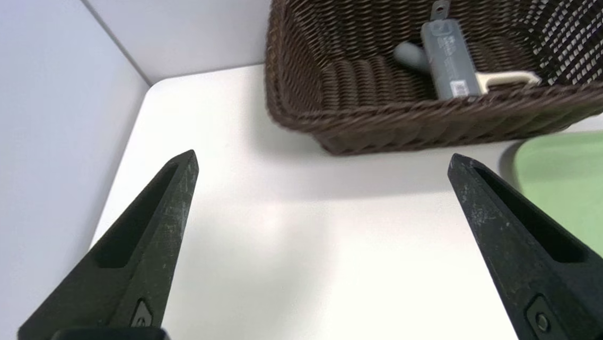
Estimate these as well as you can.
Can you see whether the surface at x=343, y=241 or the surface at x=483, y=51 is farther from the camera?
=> The surface at x=483, y=51.
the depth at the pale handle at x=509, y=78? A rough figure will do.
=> 340 millimeters.
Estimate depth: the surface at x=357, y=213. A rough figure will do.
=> 321 millimeters.
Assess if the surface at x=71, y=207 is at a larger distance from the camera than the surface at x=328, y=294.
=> Yes.
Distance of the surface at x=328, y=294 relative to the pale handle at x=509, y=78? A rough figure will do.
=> 274 millimeters.
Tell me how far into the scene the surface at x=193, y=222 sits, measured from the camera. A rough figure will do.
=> 354 millimeters.
